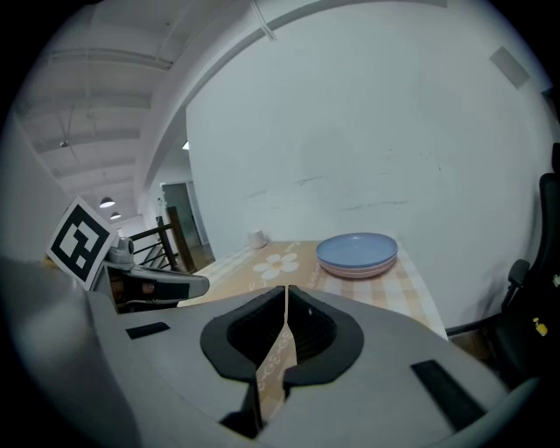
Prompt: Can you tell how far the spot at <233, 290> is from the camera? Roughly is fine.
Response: 15 in

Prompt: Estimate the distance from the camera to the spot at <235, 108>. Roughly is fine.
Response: 25 in

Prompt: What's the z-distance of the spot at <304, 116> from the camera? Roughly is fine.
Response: 20 in

